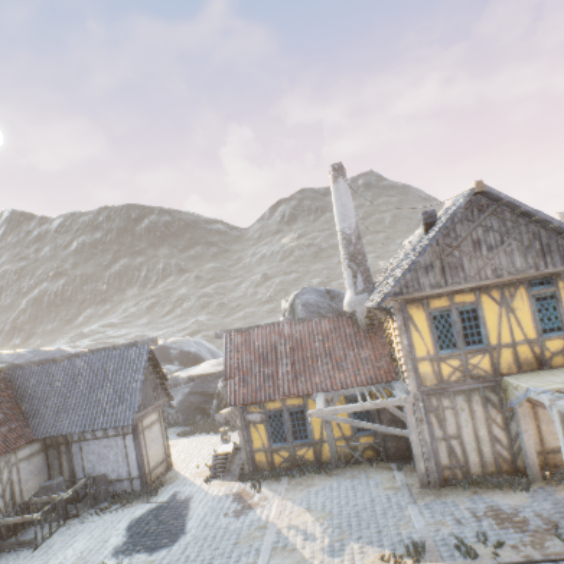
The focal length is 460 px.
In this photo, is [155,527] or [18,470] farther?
[18,470]

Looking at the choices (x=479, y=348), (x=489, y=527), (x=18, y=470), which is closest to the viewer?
(x=489, y=527)

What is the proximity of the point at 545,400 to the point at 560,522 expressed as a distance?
9.77 ft

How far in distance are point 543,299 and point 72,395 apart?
17.9m

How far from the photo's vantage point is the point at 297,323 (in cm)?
2025

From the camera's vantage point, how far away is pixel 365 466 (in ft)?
57.1

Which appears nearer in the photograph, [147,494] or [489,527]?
[489,527]

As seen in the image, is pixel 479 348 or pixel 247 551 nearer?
pixel 247 551

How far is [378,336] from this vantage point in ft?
62.5

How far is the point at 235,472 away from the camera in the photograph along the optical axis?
18.5 m

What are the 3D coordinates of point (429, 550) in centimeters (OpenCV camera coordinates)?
(346, 643, 1120)

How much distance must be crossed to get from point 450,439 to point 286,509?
5.62 m

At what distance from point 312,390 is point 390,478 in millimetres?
4025

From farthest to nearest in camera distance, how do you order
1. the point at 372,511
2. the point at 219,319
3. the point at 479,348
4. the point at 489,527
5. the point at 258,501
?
the point at 219,319, the point at 258,501, the point at 479,348, the point at 372,511, the point at 489,527

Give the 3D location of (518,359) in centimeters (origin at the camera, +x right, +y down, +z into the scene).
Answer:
(714, 242, 1455)

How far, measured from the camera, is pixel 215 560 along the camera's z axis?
12.2 meters

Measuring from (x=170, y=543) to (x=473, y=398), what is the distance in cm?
1021

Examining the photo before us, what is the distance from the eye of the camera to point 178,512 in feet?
51.8

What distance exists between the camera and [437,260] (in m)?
14.7

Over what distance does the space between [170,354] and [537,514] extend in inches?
1346

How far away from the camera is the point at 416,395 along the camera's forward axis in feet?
48.7

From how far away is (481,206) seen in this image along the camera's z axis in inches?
576

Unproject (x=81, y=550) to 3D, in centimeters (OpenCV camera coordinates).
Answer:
(-632, 847, 1401)
